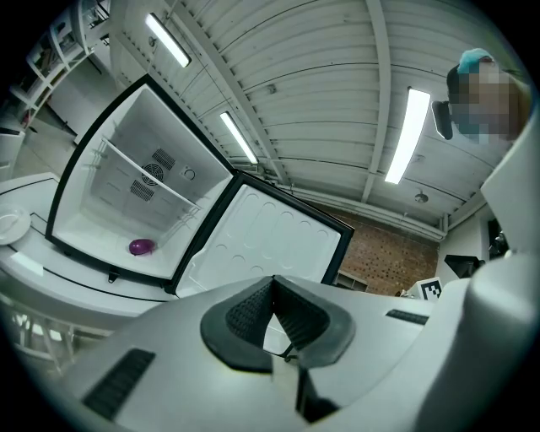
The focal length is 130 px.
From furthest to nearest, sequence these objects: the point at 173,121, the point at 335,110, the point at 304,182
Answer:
the point at 304,182, the point at 335,110, the point at 173,121

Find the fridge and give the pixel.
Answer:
[101,202]

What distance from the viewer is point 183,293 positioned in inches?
10.69

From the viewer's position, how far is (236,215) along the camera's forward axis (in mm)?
377

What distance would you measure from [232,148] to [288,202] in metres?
3.557

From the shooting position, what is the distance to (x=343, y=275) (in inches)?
85.05

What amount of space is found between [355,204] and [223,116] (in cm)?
297.7

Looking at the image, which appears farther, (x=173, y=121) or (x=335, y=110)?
(x=335, y=110)

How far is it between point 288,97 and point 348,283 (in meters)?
3.259

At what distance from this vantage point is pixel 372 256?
2.083 metres

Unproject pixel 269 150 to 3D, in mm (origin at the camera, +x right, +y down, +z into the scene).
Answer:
(-59, -1355, 2529)

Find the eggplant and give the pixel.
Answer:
(141, 247)

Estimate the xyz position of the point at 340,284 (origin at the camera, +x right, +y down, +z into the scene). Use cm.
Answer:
(131.2, 135.6, 211.3)

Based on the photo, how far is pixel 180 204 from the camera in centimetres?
48.5

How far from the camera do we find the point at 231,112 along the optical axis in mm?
2040

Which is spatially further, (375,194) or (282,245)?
(375,194)

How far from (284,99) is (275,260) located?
6.901 feet

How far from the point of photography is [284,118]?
1769mm

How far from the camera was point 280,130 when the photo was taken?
2.045 meters
